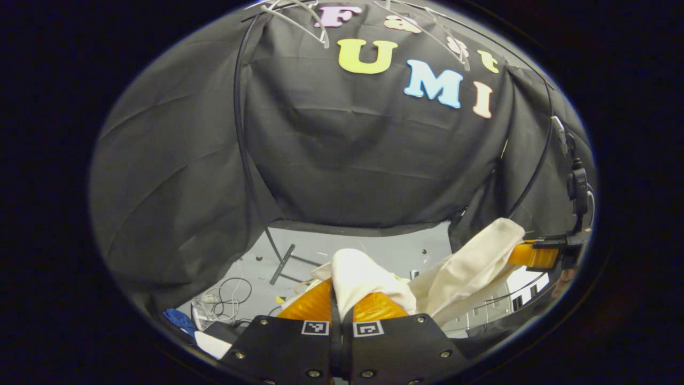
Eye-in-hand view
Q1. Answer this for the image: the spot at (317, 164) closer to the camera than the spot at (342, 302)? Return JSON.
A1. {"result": false}

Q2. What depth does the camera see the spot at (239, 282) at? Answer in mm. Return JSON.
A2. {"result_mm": 527}

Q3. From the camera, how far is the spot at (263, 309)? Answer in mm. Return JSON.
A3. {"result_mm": 449}

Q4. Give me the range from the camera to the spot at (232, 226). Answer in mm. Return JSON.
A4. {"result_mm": 601}

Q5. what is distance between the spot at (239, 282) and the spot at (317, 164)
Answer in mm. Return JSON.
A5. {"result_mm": 625}

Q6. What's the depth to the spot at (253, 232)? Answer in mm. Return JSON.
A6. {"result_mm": 715}

